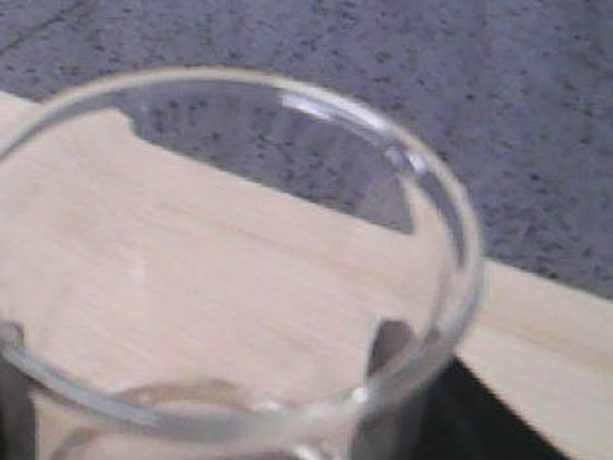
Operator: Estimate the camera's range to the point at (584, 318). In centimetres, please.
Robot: 16.7cm
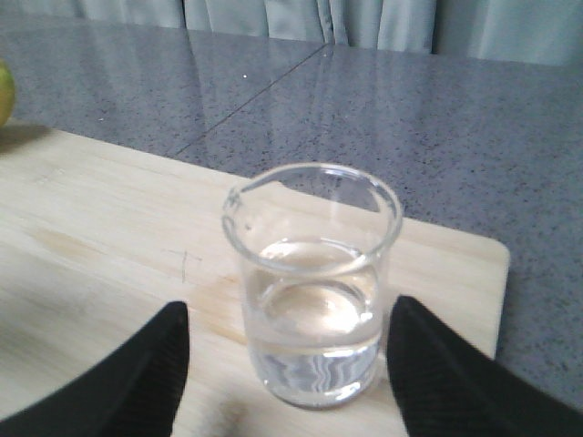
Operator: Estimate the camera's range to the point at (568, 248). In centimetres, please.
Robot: 21.9cm
